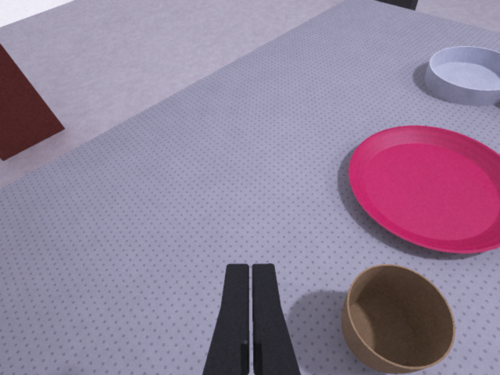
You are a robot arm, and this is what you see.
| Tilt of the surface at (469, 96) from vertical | 4 degrees |
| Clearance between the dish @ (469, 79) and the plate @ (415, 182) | 0.096 m |
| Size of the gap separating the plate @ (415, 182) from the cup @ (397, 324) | 0.066 m |
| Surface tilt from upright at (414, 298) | 4 degrees |
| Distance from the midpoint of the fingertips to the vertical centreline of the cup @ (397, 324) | 0.108 m |
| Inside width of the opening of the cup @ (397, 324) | 0.077 m |
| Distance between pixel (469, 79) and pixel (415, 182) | 0.279 m |
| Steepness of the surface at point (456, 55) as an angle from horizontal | 85 degrees |
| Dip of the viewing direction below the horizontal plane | 52 degrees |
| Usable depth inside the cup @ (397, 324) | 0.071 m |
